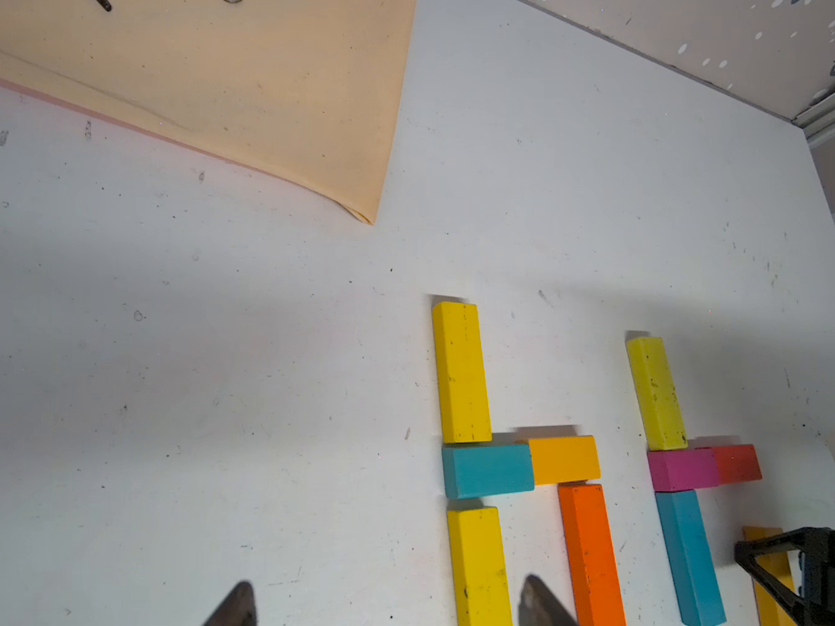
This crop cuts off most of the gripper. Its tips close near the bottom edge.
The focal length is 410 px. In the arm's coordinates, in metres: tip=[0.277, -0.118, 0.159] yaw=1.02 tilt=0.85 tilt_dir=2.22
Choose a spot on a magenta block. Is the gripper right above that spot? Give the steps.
Magenta block: pixel (684, 470)
Where the gripper would land: (280, 541)
Error right in the image ≈ 0.311 m
Error up in the image ≈ 0.042 m
Image right, in the arm's axes = (cos(yaw), sin(yaw)) = (cos(1.02), sin(1.02)) = (0.523, 0.852)
Image up, in the arm's axes = (-sin(yaw), cos(yaw)) = (-0.852, 0.523)
Move = error right · image right + error up · image up = 0.311 · (0.523, 0.852) + 0.042 · (-0.852, 0.523) = (0.127, 0.287) m
New position = tip + move = (0.277, -0.118) + (0.127, 0.287) = (0.404, 0.169) m
Distance to move = √(0.127² + 0.287²) = 0.314 m
Lined up (within 0.02 m)? 0.314 ≥ 0.02, so no
